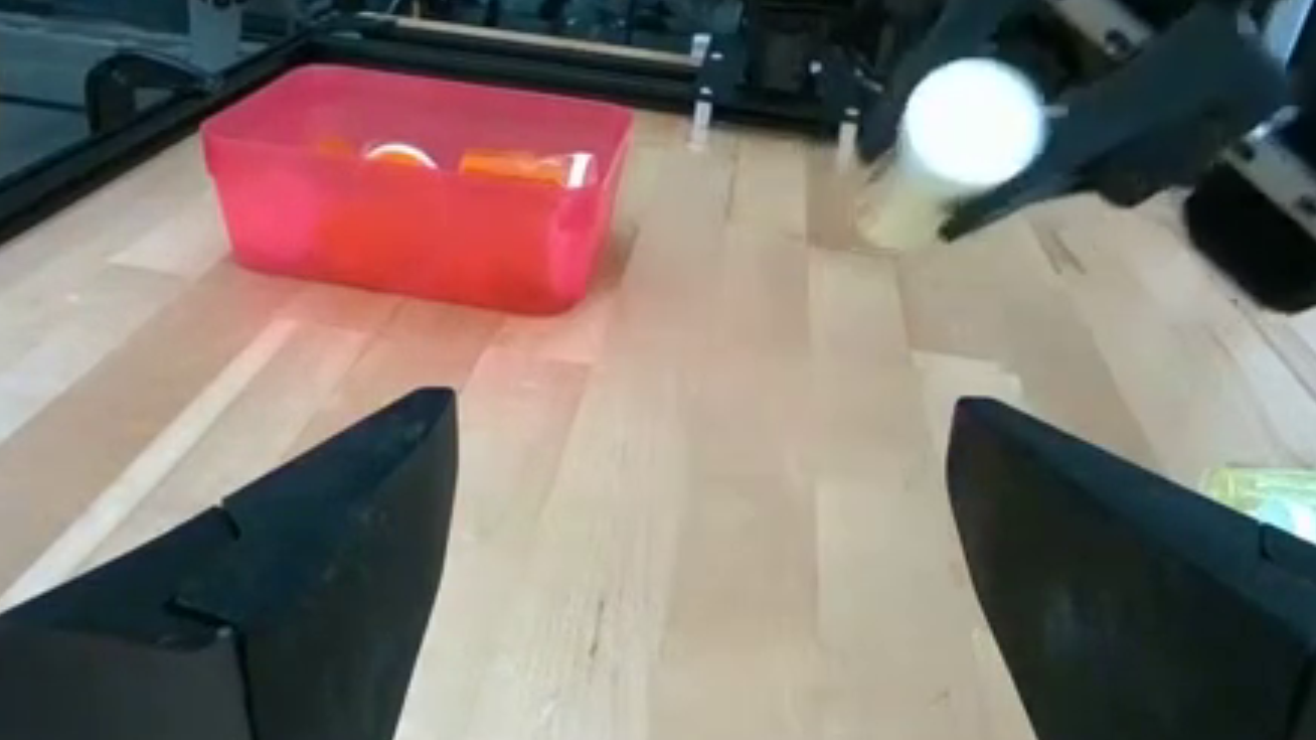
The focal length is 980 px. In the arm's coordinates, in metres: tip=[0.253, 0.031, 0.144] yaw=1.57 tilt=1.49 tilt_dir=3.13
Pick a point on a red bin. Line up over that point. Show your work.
Red bin: at (345, 215)
Going straight down, the gripper lands: below the image
Offset right in the image ≈ -0.120 m
Offset up in the image ≈ 0.308 m
Image right, in the arm's axes = (cos(yaw), sin(yaw)) = (cos(1.57), sin(1.57)) = (0.001, 1.000)
Image up, in the arm's axes = (-sin(yaw), cos(yaw)) = (-1.000, 0.001)
Move = offset right × image right + offset up × image up = -0.120 × (0.001, 1.000) + 0.308 × (-1.000, 0.001) = (-0.308, -0.120) m
Goal = tip + move = (0.253, 0.031) + (-0.308, -0.120) = (-0.055, -0.089) m
Length of the move = √((-0.308)² + (-0.120)²) = 0.331 m
Lined up already (within 0.02 m)? 0.331 ≥ 0.02, so no
